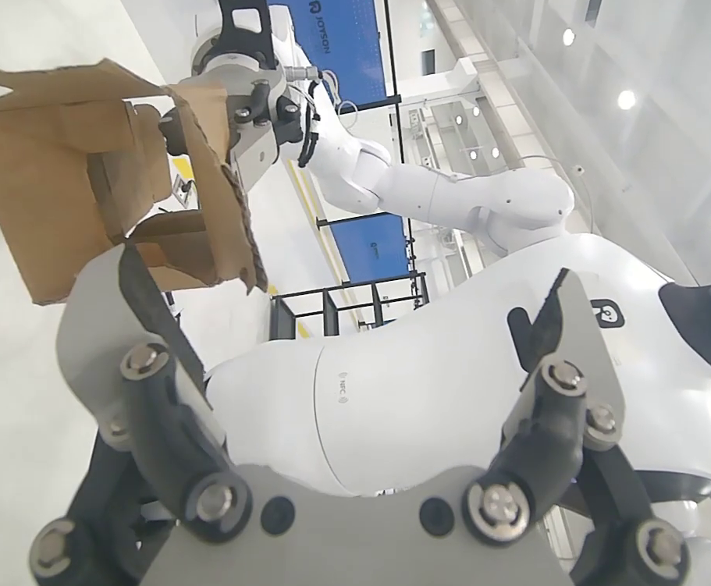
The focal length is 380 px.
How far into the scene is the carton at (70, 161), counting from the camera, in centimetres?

The carton at (70, 161) sits about 13.4 centimetres away.

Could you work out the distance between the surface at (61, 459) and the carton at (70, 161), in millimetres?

~325 millimetres

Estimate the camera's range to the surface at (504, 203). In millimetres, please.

519 millimetres.

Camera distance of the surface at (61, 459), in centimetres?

33.9 centimetres from the camera.

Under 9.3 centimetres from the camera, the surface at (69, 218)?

no

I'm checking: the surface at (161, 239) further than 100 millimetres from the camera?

yes

